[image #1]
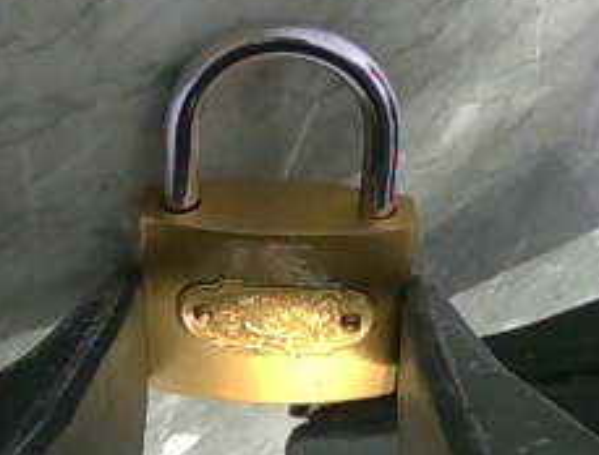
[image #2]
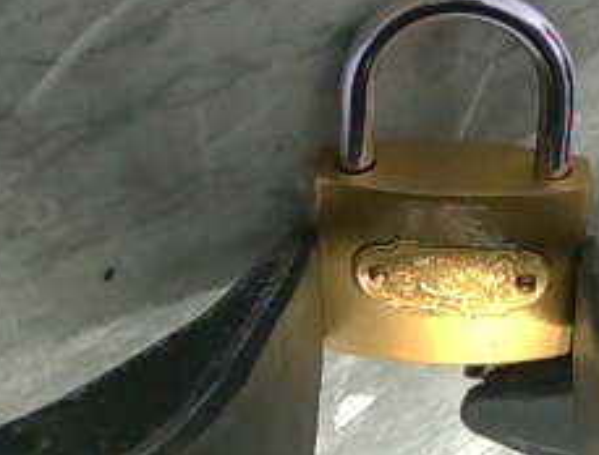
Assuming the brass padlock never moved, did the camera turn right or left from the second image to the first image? Right
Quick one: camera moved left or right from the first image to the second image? Left
